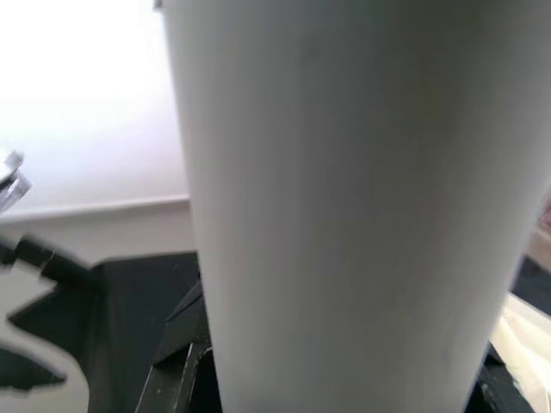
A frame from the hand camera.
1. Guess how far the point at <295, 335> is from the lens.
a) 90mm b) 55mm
b
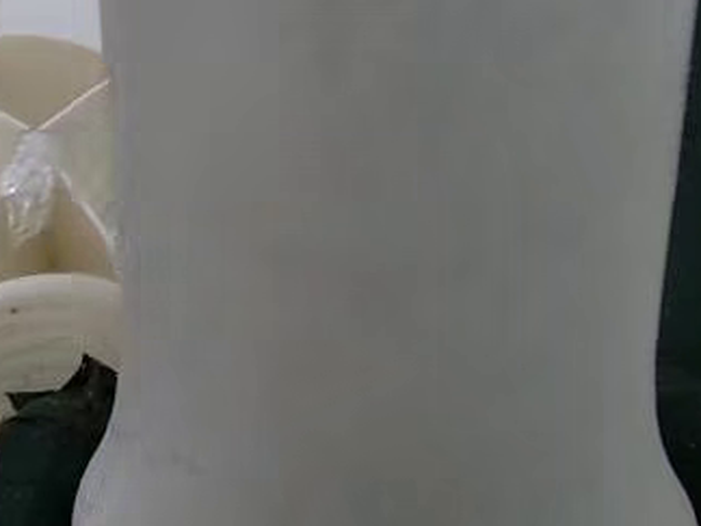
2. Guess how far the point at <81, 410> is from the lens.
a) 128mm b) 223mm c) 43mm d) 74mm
d
